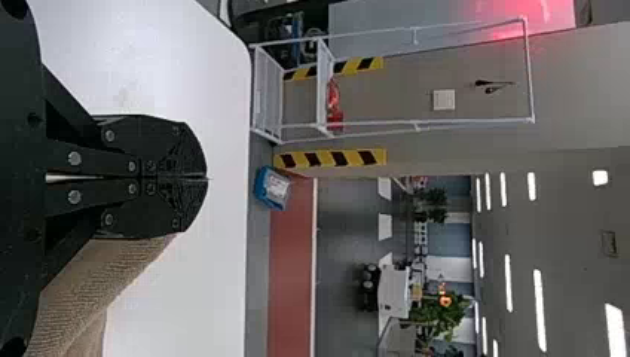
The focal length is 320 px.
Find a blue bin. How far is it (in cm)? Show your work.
Location: (262, 183)
Edge pixels: (266, 205), (276, 171)
Apparent span = √((276 − 266)² + (205 − 171)²) = 35 px
Real span ≈ 23.4 cm
Distance from the camera = focal length × real span / apparent span = 320 × 23.4 / 35 = 213.9 cm
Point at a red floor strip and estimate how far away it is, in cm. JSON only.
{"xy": [288, 283], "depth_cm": 250.6}
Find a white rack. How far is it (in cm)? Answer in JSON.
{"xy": [321, 81], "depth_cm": 190.5}
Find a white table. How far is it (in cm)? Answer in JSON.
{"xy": [201, 298], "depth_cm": 42.8}
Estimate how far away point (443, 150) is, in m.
1.908
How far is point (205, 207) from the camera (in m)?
0.438
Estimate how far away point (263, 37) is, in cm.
220.2
